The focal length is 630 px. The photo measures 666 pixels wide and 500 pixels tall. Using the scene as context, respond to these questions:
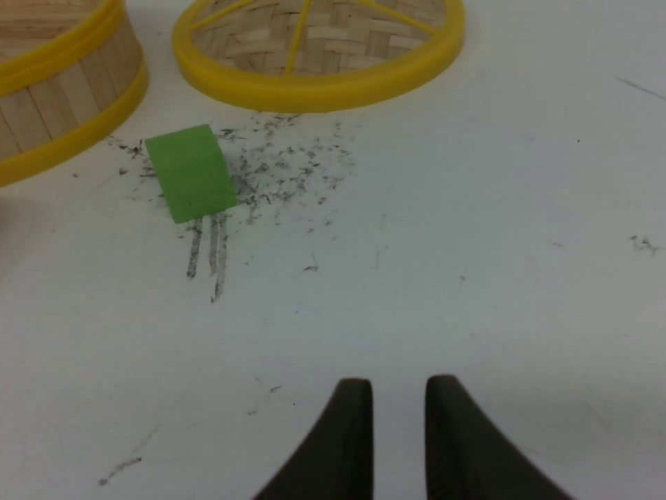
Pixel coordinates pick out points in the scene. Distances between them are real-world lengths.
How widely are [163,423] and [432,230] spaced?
15.6cm

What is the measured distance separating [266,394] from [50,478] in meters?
0.08

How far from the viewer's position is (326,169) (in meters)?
0.37

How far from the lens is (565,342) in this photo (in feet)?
0.84

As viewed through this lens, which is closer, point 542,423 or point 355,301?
point 542,423

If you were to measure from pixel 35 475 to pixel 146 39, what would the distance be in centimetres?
38.2

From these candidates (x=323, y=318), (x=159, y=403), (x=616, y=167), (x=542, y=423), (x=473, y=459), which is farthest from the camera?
(x=616, y=167)

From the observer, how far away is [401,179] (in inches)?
13.87

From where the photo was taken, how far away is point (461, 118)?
393 millimetres

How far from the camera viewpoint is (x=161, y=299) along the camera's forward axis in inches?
11.82

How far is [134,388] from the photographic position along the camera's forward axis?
10.39 inches

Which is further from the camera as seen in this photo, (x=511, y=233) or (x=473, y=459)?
(x=511, y=233)

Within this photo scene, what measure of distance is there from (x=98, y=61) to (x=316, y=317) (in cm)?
22.9

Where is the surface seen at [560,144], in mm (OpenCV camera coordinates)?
(133, -62, 362)

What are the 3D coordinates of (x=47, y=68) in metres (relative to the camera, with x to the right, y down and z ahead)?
(-0.160, -0.102, 0.368)

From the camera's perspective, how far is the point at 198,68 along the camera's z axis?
17.26 inches

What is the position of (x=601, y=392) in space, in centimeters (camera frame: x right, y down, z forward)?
(10.4, 5.5, 23.8)

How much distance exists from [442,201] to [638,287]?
107mm

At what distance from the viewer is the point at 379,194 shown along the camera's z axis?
0.34 m

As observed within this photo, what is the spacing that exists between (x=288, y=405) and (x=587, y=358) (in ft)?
0.40

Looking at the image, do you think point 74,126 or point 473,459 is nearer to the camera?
point 473,459

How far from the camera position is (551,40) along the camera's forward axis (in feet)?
1.51

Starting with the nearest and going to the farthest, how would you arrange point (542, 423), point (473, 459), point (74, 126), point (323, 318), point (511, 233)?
1. point (473, 459)
2. point (542, 423)
3. point (323, 318)
4. point (511, 233)
5. point (74, 126)
